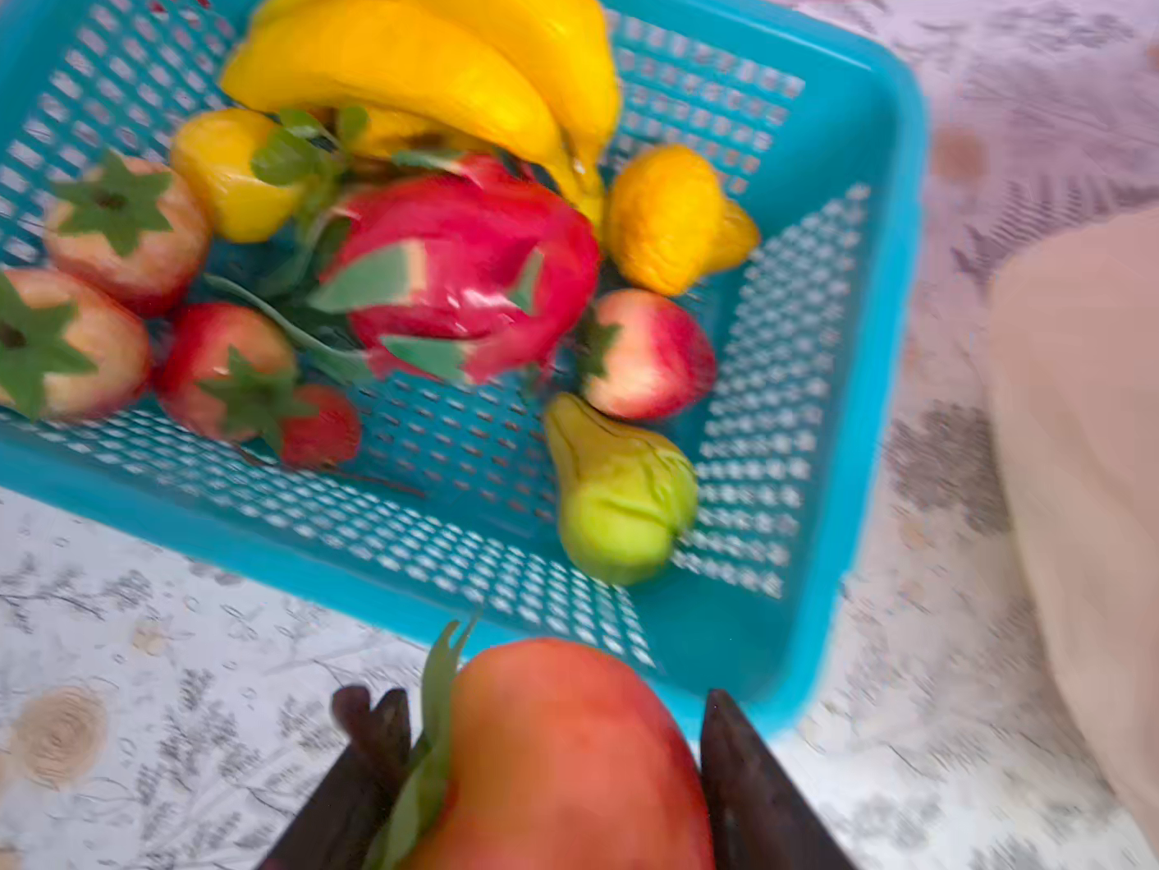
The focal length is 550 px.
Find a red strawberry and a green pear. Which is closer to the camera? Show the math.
Red strawberry: at (322, 435), depth ≈ 25.9 cm
Green pear: at (628, 483), depth ≈ 23.0 cm
Depths: 23.0 < 25.9
Closer: green pear
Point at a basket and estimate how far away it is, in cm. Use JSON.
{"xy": [108, 38], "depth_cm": 23.4}
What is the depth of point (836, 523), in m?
0.191
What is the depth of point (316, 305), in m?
0.234
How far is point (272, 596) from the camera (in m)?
0.273
